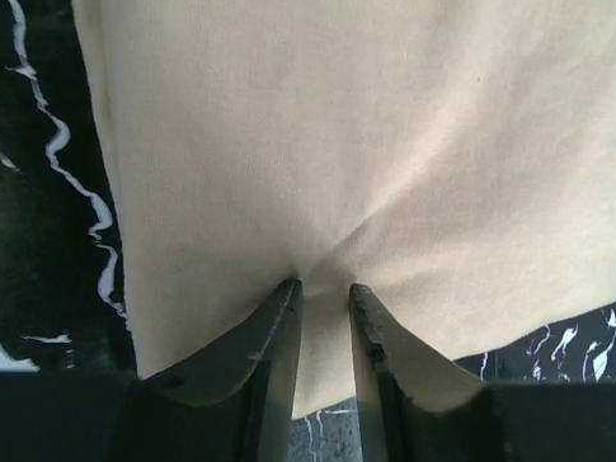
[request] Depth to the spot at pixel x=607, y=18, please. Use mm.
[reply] about 176 mm
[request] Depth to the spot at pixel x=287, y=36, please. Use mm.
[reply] about 131 mm
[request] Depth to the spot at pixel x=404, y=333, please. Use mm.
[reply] about 100 mm
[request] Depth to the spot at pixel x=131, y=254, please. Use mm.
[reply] about 132 mm
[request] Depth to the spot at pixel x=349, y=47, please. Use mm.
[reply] about 138 mm
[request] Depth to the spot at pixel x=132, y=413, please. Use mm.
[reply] about 41 mm
